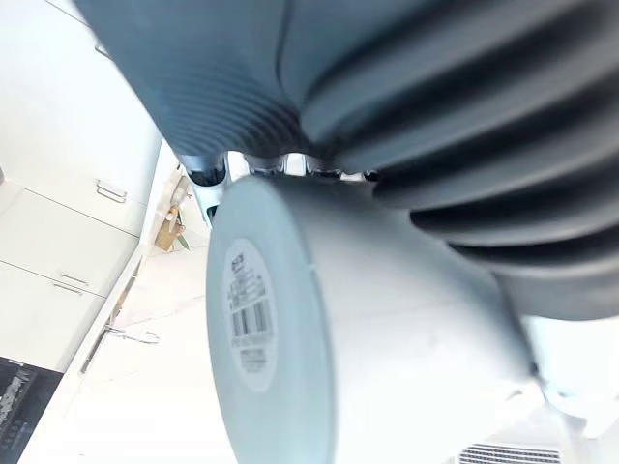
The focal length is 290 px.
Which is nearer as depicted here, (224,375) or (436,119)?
(436,119)

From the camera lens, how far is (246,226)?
0.083 metres

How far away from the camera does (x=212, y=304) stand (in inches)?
4.22

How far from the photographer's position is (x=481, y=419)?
0.067 metres

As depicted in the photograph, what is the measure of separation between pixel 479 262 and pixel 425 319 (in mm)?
18

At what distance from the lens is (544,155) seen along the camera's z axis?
0.154ft

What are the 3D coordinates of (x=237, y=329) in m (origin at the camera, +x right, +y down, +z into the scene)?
(-0.025, 0.027, 0.088)

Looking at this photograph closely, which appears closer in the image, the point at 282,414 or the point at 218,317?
the point at 282,414

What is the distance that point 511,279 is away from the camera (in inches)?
2.55

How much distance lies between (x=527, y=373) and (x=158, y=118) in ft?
0.363

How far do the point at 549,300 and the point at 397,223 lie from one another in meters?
0.034

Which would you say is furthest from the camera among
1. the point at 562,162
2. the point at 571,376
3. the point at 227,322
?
the point at 227,322

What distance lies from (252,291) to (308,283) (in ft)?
0.084

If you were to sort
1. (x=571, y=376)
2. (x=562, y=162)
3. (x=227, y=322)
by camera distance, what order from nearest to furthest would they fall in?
(x=562, y=162)
(x=571, y=376)
(x=227, y=322)

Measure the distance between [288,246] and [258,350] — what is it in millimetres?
31

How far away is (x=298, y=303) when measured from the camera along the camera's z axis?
0.062m

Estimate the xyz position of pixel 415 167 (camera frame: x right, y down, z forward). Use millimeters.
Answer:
(19, -15, 59)

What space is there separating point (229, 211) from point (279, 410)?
5.8 centimetres

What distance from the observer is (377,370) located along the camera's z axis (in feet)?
0.185

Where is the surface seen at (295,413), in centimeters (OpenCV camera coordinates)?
(-0.5, 3.7, 6.2)

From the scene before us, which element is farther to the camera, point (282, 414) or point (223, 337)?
point (223, 337)

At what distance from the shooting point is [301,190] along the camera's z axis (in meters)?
0.071

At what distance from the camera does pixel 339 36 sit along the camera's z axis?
0.154ft
